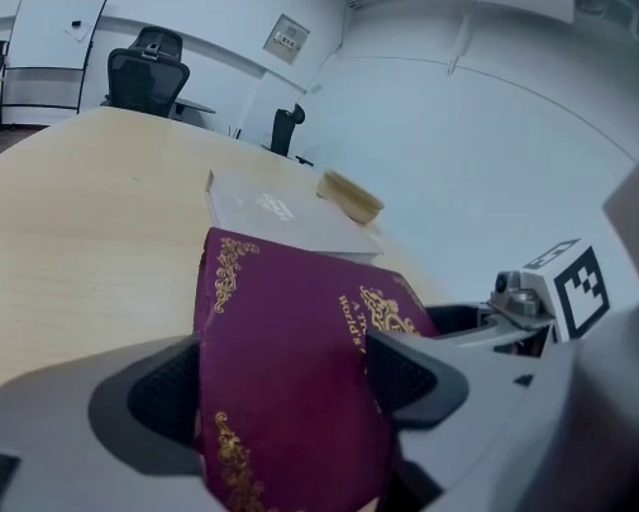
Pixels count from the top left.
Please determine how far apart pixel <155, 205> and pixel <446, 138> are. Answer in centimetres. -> 178.3 centimetres
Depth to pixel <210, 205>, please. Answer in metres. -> 0.221 metres
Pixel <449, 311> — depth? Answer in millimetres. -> 194 millimetres
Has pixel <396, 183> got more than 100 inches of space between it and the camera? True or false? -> false
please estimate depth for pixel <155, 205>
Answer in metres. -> 0.163 metres
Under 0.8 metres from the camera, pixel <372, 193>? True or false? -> false
